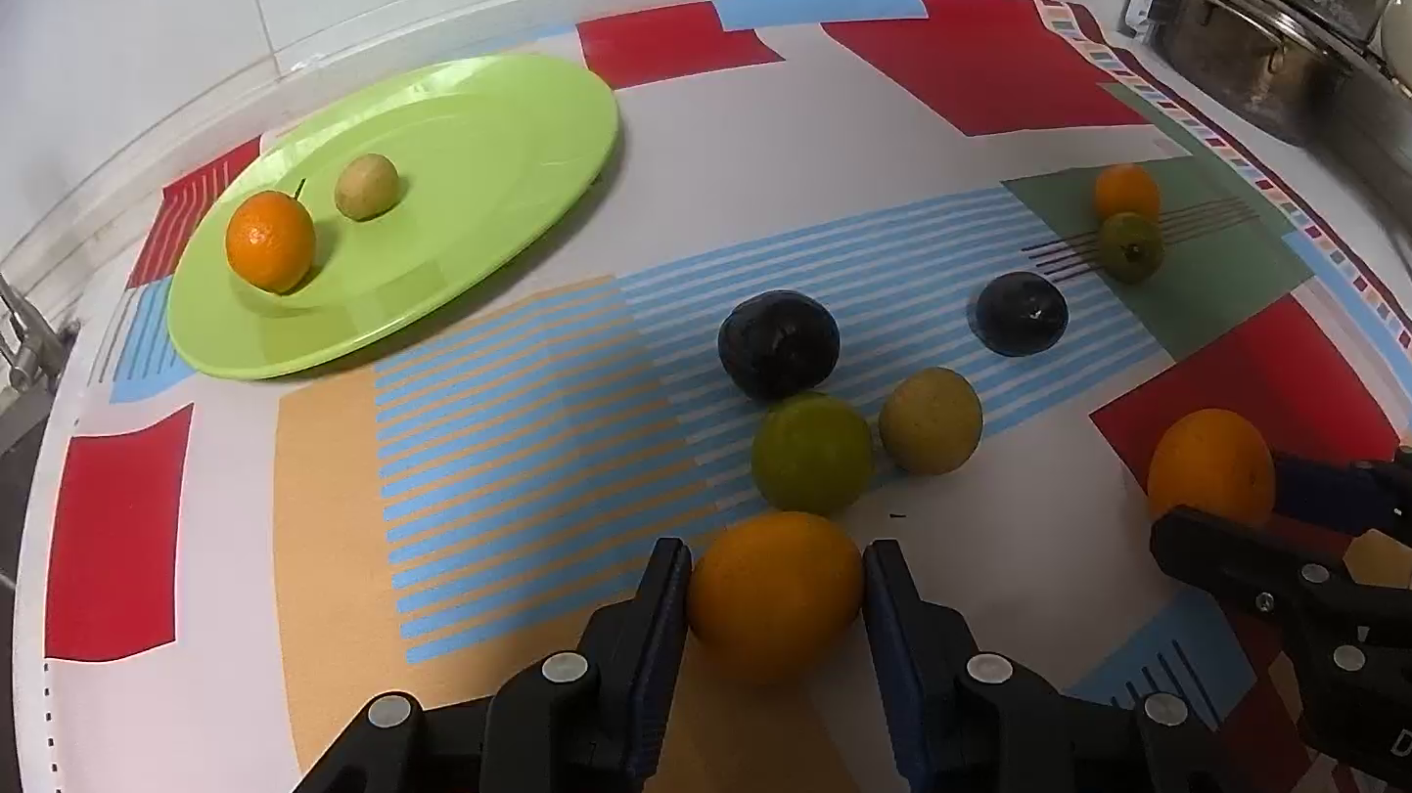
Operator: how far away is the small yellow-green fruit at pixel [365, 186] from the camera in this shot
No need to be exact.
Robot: 7 inches.
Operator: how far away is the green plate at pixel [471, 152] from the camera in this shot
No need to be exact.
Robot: 9 inches.
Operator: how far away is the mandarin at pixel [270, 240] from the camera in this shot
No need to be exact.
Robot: 6 inches.
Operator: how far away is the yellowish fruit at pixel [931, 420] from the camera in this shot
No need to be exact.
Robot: 5 inches.
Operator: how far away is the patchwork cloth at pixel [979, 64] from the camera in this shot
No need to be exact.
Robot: 12 inches.
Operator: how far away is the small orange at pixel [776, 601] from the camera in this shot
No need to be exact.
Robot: 4 inches.
